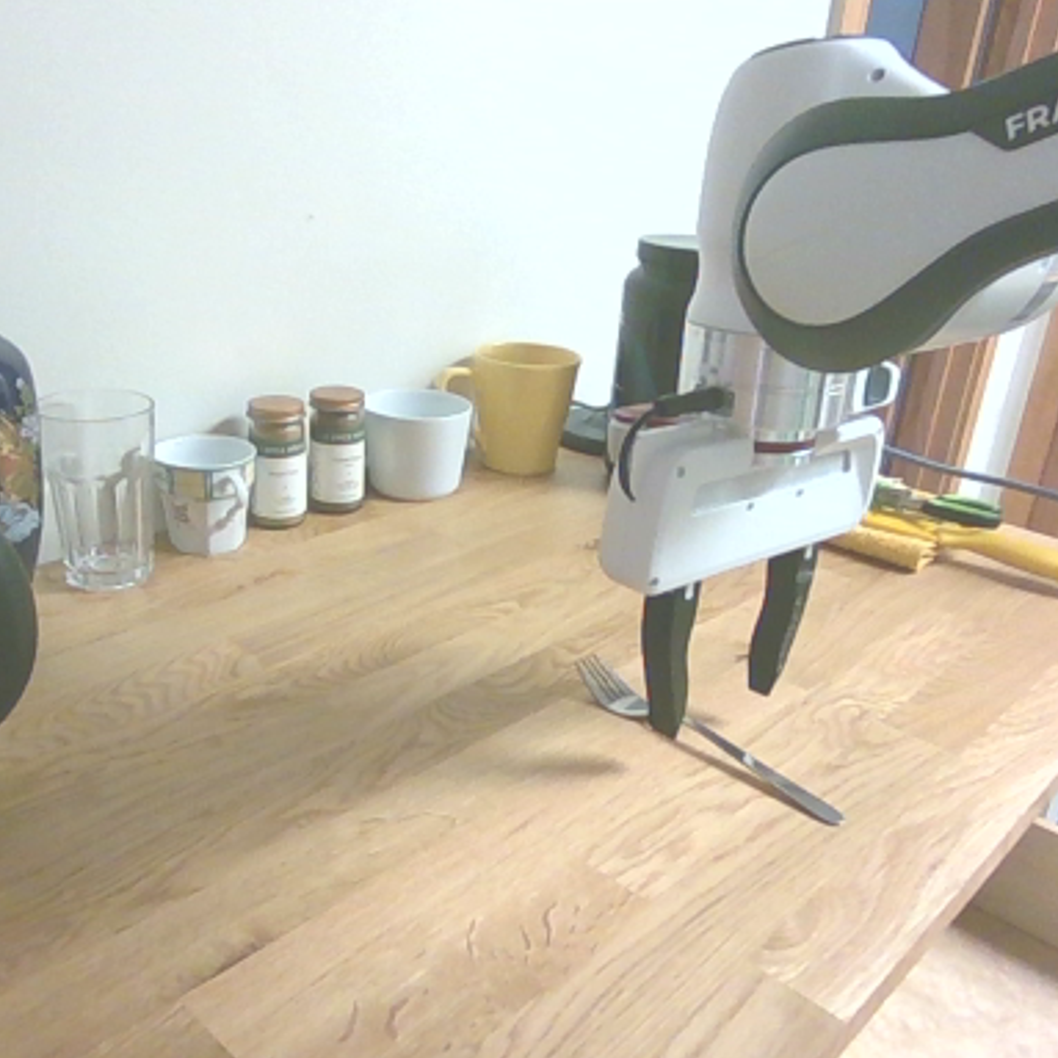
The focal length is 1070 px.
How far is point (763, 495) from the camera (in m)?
0.570
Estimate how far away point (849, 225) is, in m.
0.384
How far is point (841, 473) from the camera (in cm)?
60.9
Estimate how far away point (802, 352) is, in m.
0.425
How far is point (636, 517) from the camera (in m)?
0.526
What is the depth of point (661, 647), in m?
0.590
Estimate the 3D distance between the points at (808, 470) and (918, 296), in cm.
21.6
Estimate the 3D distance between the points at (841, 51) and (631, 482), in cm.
21.0
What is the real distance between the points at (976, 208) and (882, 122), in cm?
4.6
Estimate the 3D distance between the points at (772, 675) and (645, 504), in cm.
19.2
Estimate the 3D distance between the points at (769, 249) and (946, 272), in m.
0.063
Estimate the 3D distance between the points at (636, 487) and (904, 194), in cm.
18.7
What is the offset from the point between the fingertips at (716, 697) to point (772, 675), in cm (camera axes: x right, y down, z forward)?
3.7, -1.2, 1.4
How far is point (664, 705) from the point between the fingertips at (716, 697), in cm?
4.9
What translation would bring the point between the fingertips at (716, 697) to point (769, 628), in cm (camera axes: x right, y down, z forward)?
3.4, -4.1, 0.9
